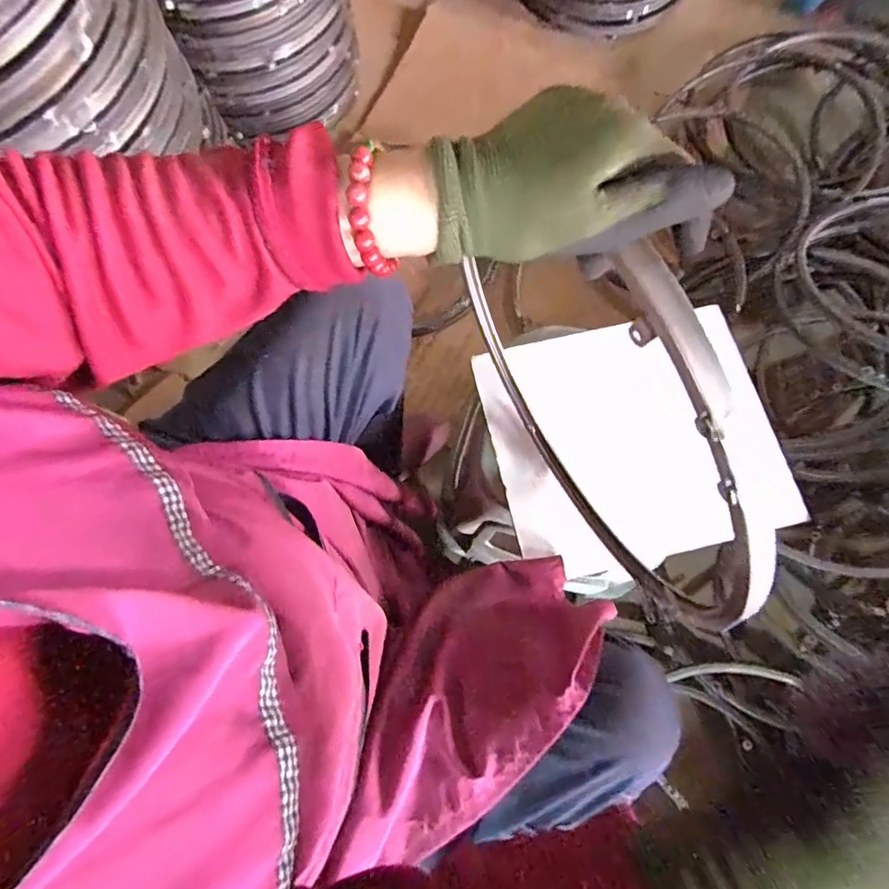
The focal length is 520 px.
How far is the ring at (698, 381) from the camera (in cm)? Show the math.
Opposite edges: (466, 261), (755, 613)
Actual span ~ 36.4 cm
Apparent span = sqrt((755 - 466)**2 + (613 - 261)**2) = 455 px
Distance from the camera = focal length * actual span / apparent span = 520 * 36.4 / 455 = 41.6 cm
